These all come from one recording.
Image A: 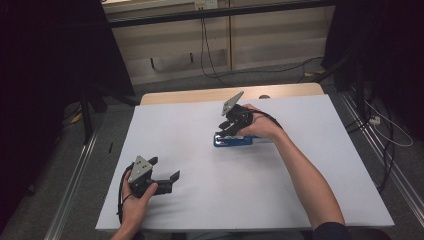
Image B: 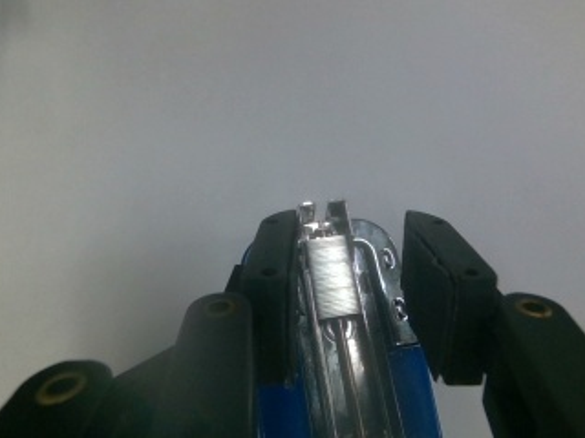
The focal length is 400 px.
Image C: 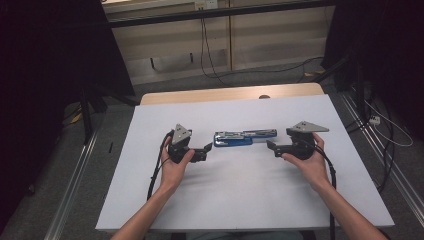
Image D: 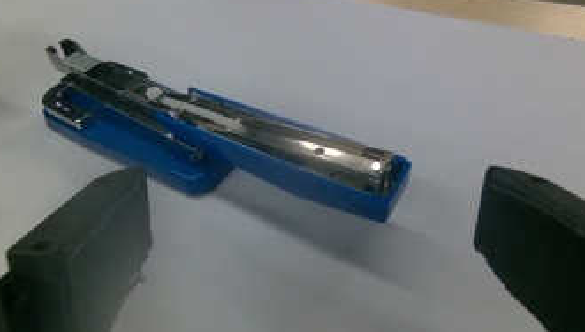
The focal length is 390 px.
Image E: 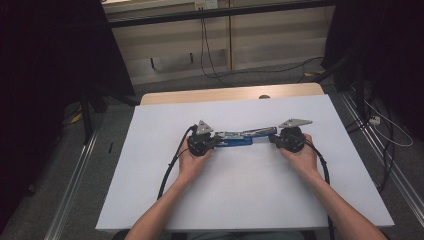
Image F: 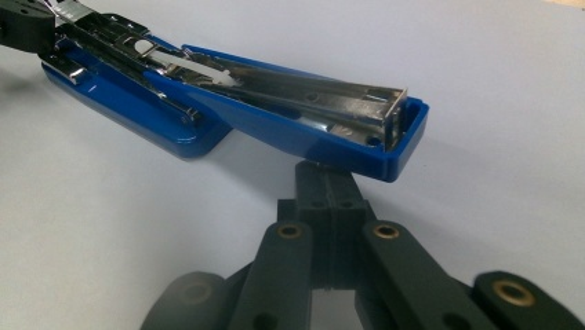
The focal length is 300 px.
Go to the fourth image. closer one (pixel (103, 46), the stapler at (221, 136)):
The stapler at (221, 136)
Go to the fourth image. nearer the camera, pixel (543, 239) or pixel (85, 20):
Pixel (543, 239)
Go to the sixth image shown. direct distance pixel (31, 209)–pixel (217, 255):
88 millimeters
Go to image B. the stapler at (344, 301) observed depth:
95 millimeters
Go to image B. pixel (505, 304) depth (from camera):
67 millimeters
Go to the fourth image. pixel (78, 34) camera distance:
312 millimeters
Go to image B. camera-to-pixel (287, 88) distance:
188 millimeters
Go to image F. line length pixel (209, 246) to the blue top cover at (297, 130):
63 millimeters
